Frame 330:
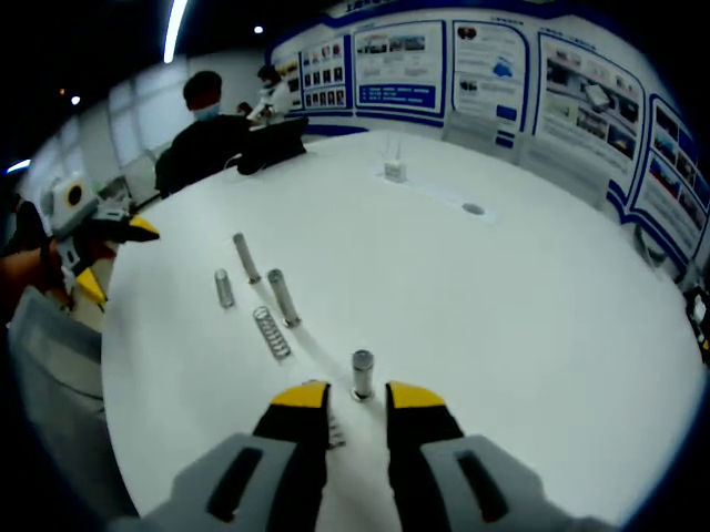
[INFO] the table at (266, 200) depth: 15in.
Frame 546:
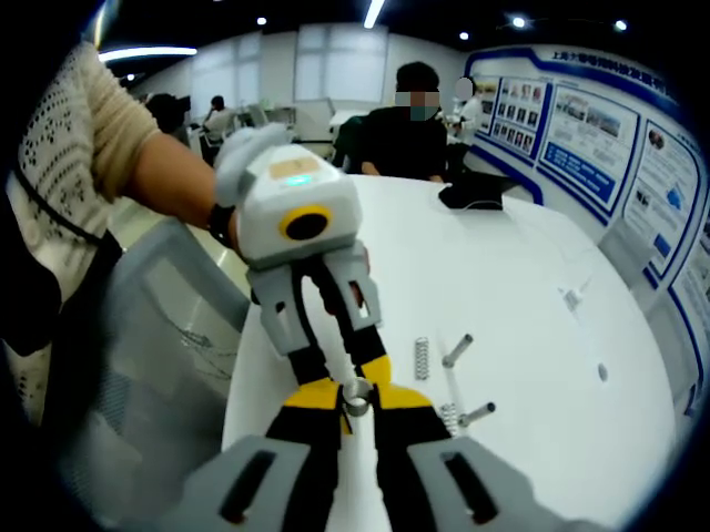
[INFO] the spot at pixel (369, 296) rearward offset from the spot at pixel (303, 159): 2in.
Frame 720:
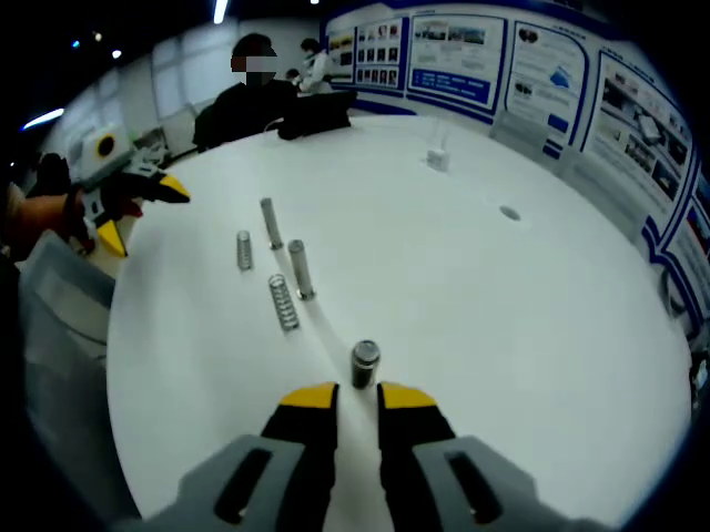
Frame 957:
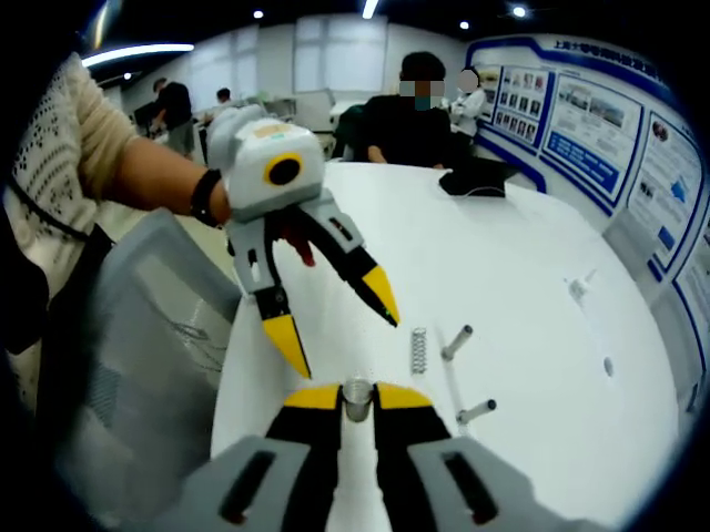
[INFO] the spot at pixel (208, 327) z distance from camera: 44in.
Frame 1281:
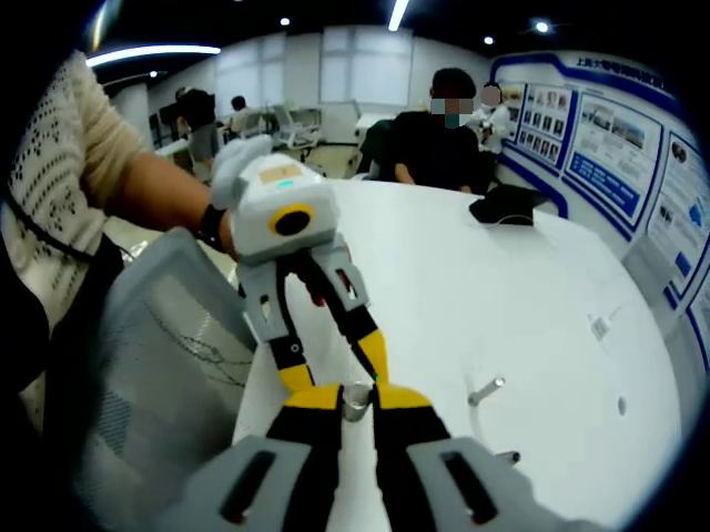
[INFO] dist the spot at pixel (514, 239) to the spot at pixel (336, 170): 115in.
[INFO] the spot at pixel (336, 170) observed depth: 117in.
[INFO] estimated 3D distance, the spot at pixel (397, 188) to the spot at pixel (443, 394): 21in.
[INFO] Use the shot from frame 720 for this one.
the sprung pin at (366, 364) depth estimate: 4in.
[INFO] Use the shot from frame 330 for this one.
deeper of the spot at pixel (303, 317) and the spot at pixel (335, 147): The spot at pixel (335, 147).
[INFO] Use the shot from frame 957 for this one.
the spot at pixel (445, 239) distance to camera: 16in.
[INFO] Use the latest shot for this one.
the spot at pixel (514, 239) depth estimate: 18in.
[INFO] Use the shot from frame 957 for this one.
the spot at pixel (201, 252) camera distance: 9in.
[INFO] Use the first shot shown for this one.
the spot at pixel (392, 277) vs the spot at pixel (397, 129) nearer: The spot at pixel (392, 277).
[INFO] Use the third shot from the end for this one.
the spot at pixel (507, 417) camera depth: 5in.
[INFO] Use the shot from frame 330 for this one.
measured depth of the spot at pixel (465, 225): 12in.
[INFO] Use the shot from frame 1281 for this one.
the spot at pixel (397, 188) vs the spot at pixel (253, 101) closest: The spot at pixel (397, 188).
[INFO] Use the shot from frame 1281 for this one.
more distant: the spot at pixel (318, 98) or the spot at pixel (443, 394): The spot at pixel (318, 98).
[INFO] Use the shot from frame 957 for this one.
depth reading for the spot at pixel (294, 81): 120in.
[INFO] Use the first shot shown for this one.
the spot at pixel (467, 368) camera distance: 6in.
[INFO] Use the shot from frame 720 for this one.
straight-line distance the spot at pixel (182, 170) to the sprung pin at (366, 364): 26in.
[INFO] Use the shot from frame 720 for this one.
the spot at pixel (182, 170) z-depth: 18in.
